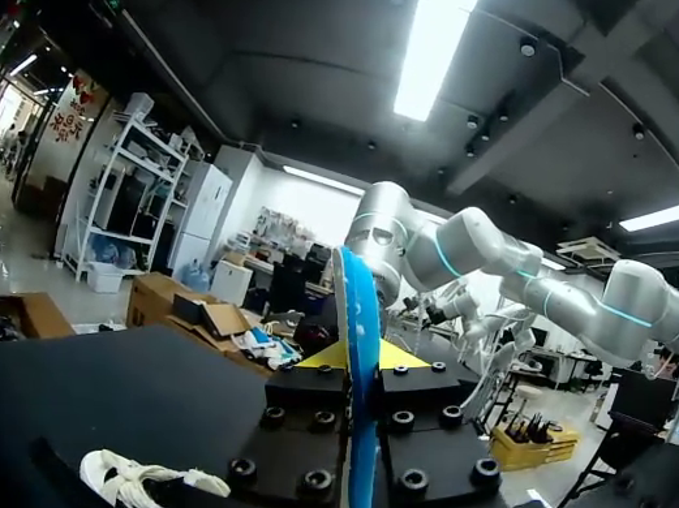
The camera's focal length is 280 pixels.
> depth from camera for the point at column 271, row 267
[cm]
Roughly 458.0 cm.
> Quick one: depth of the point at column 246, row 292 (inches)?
The camera is 170.2 in from the point at column 246, row 292.
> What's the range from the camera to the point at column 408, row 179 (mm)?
Somewhere near 4557 mm.
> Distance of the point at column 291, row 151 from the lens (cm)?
About 475.2 cm.
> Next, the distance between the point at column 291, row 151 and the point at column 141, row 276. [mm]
~3822 mm
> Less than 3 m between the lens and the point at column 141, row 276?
yes
